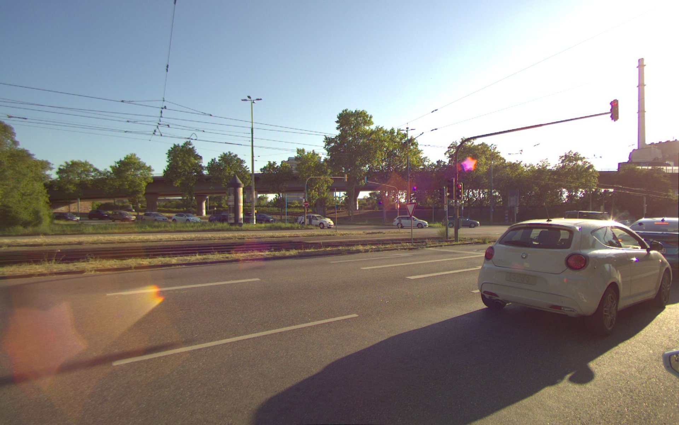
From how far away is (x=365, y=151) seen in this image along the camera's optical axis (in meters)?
52.0

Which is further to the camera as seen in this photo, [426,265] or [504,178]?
[504,178]

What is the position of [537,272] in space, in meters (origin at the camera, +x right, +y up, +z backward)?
(2.59, -0.73, -4.62)

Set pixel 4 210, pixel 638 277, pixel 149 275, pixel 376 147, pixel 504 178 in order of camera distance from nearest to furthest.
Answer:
1. pixel 638 277
2. pixel 149 275
3. pixel 4 210
4. pixel 376 147
5. pixel 504 178

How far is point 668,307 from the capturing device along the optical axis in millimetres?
5553

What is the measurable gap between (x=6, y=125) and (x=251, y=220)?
24192 mm

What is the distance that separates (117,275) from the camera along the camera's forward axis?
8305mm

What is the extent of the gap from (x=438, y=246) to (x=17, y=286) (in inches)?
540

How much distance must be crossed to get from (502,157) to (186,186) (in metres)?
67.6

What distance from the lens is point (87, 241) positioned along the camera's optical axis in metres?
18.0

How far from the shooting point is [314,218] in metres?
40.0

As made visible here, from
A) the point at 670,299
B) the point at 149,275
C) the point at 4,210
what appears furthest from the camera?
the point at 4,210

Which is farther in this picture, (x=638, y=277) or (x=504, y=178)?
(x=504, y=178)

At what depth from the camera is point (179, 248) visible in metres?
15.6

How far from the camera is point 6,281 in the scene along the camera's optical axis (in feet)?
24.3

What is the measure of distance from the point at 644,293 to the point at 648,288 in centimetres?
20

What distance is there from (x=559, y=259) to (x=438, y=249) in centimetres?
996

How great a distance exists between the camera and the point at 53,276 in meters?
8.12

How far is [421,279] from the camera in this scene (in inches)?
303

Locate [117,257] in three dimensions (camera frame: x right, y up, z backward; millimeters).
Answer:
(-6894, -1242, -10674)

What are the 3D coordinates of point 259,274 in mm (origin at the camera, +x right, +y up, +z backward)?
(-1989, -1364, -8321)

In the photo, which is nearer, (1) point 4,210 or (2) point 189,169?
(1) point 4,210

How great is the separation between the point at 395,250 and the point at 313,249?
10.9 feet
